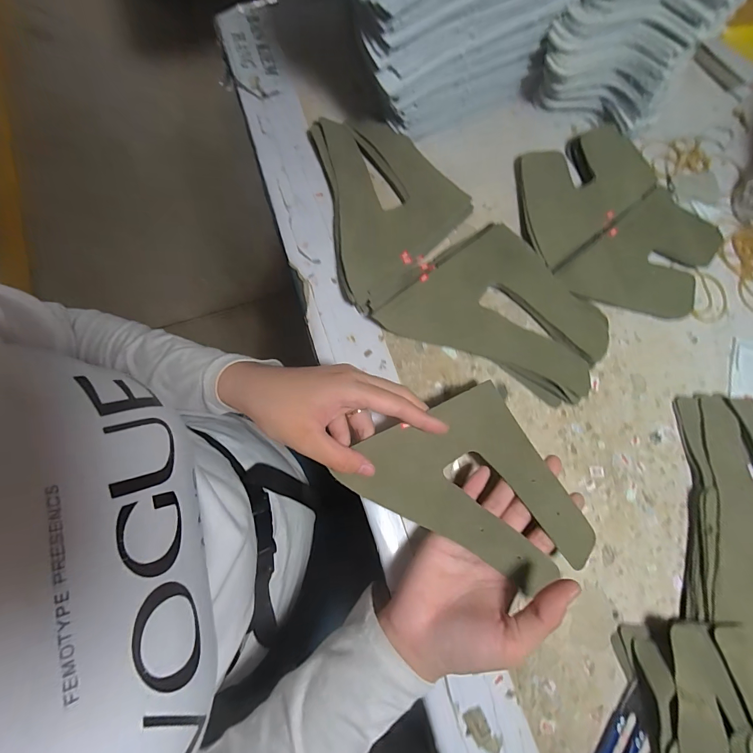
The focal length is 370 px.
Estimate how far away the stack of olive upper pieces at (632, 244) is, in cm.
33.6
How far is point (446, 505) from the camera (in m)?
0.260
